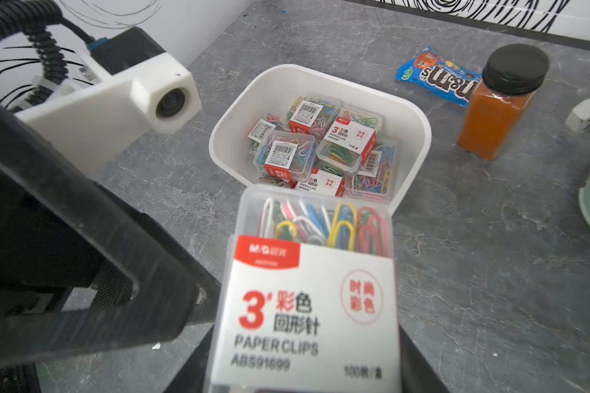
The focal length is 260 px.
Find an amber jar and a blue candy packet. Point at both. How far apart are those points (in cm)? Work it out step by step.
Amber jar: pixel (515, 70), depth ≈ 21.2 cm
Blue candy packet: pixel (431, 72), depth ≈ 34.2 cm
Gap in the image plane ≈ 4.6 cm
Depth gap = 34.2 - 21.2 = 13.0 cm
Distance = √(gap in the image plane² + depth gap²) = √(4.6² + 13.0²) = 13.8 cm
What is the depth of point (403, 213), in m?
0.291
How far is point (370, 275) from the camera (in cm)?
7.3
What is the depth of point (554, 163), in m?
0.271
